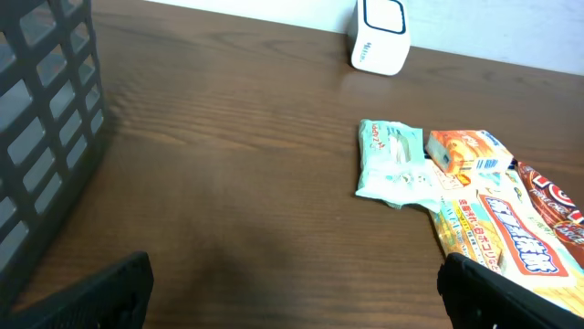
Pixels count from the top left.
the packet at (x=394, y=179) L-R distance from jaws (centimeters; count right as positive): 10.1
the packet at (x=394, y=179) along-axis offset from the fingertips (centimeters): 18.7
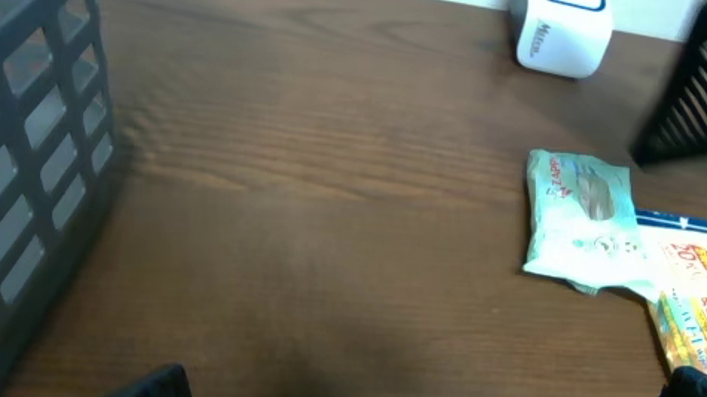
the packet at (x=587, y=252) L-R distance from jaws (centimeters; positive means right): 10.0
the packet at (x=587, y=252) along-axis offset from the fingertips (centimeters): 18.5
